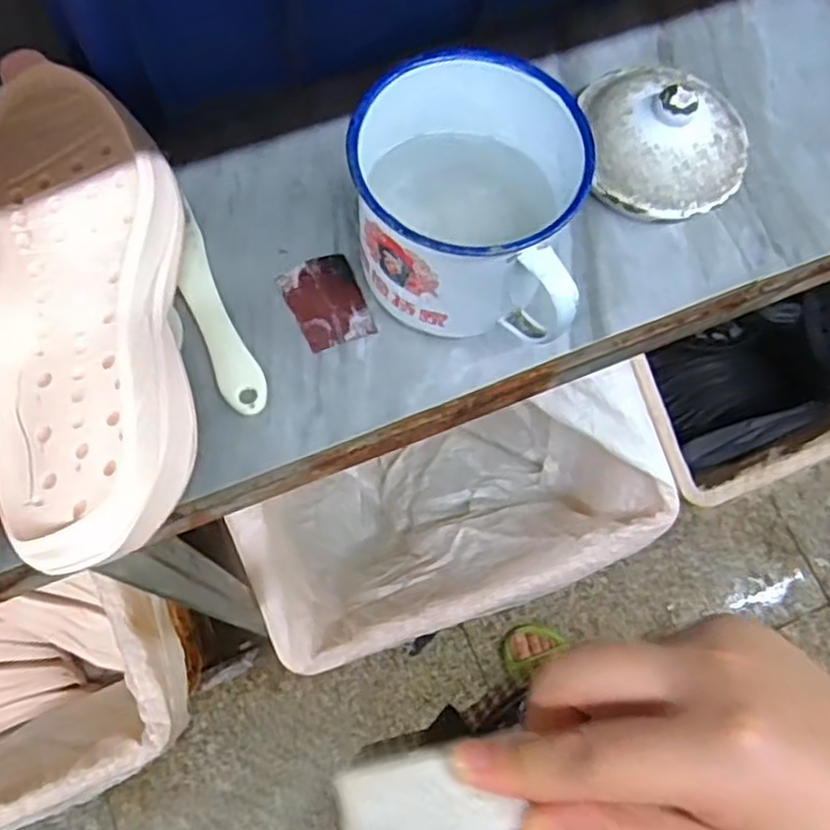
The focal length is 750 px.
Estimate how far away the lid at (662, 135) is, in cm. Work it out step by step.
Edge pixels: (594, 142), (748, 142)
Physical size ≈ 8.7 cm
Size in pixels = 748 - 594 = 154 px
Distance from the camera = focal length · physical size / size in pixels = 750 · 8.7 / 154 = 42.4 cm
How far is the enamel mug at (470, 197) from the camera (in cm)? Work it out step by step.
Edge pixels: (464, 50), (464, 338)
Physical size ≈ 14.2 cm
Size in pixels = 338 - 50 = 288 px
Distance from the camera = focal length · physical size / size in pixels = 750 · 14.2 / 288 = 37.0 cm
